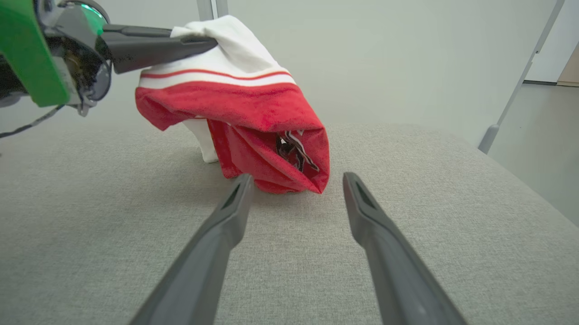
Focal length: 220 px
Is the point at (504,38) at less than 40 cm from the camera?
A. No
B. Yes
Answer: A
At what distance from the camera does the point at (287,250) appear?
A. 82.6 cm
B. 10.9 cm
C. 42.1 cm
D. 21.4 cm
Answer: D
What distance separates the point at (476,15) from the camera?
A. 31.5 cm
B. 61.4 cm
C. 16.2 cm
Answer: B
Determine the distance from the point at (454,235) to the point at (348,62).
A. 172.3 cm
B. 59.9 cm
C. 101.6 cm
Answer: B
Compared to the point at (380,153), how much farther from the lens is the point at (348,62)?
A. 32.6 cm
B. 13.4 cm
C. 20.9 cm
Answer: A
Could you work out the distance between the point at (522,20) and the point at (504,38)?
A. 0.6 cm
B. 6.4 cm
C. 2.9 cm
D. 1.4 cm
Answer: B
